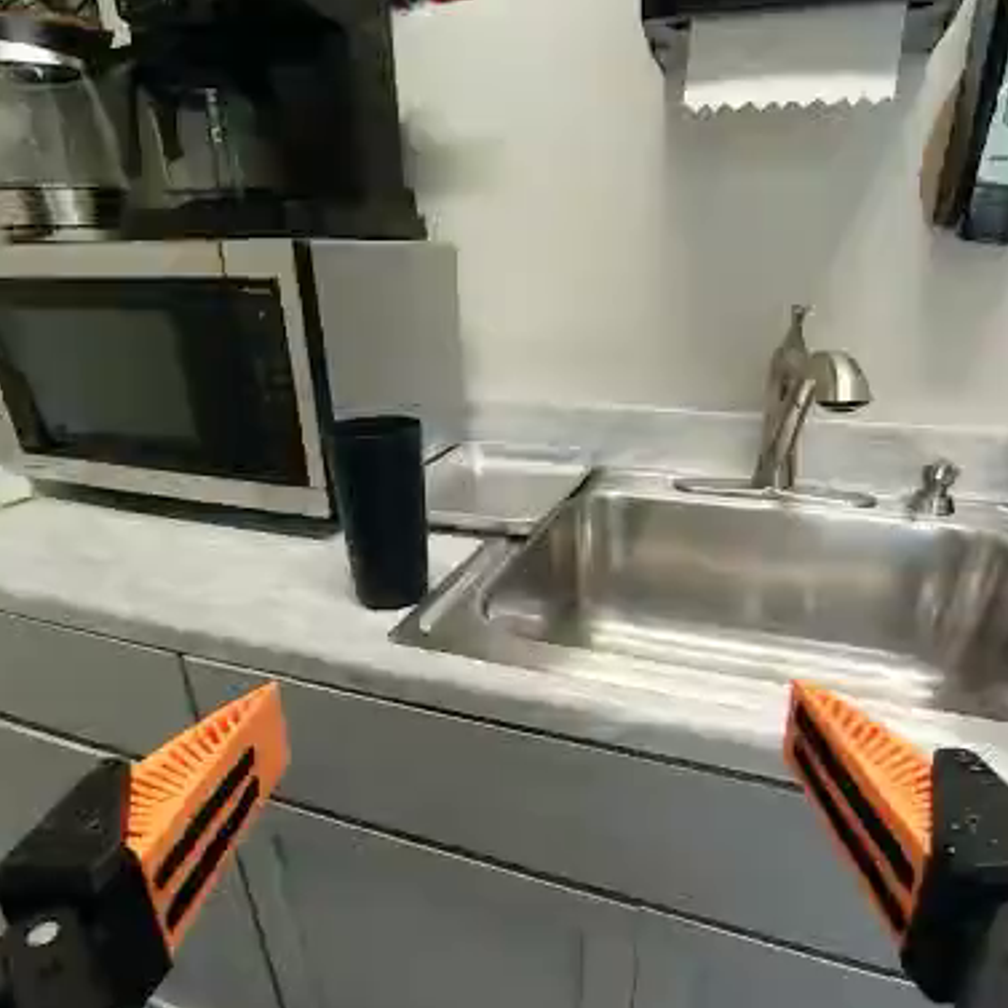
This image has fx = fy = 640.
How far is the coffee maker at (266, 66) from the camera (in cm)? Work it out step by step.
True size: about 29.1 cm
Edge pixels: (126, 74), (391, 60)
Size in the image = sqrt((391 - 126)^2 + (74 - 60)^2) = 265 px
Distance from the camera = focal length * true size / size in the image = 640 * 29.1 / 265 = 70.3 cm
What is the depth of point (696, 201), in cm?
86.6
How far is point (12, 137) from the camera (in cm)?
71.5
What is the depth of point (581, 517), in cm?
88.8
